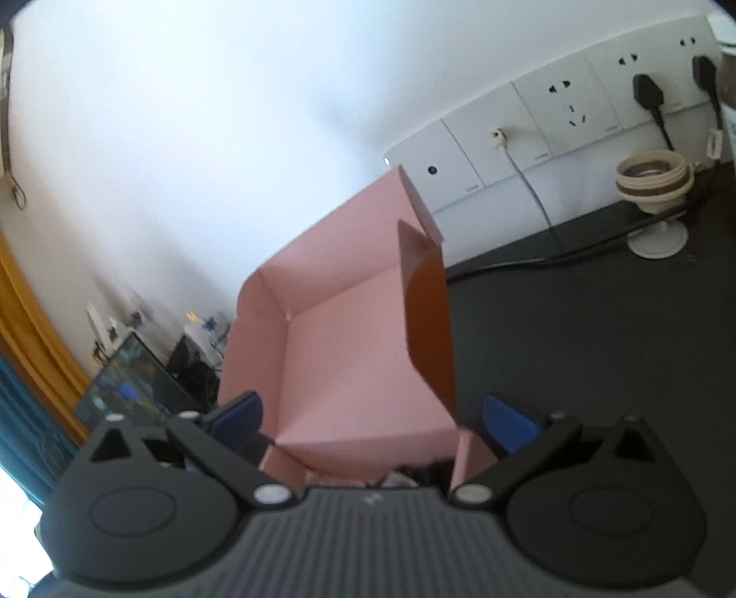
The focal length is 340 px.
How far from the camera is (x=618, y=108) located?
0.710ft

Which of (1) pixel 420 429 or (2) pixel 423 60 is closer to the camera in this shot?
(1) pixel 420 429

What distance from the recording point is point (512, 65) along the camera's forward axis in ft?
0.790

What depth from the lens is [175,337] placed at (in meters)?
0.951

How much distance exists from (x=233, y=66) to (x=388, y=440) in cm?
46.2

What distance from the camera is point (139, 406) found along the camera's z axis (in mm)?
648

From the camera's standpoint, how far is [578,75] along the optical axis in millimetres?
215

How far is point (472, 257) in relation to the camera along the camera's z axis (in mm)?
390

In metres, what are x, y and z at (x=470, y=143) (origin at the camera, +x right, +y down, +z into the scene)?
(0.105, -0.177, 0.313)

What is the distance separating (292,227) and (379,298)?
308 mm

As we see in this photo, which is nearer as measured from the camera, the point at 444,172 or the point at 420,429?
the point at 420,429

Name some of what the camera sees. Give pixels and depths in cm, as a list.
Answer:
- raised lid [341,350]: 24.3 cm

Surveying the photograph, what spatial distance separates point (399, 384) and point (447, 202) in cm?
25.5

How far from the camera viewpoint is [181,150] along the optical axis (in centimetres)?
45.6

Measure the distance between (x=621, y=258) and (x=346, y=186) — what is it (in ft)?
1.065

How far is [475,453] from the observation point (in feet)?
0.475

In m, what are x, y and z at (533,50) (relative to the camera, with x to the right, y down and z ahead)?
(0.154, -0.249, 0.221)

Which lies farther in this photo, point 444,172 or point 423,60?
point 444,172
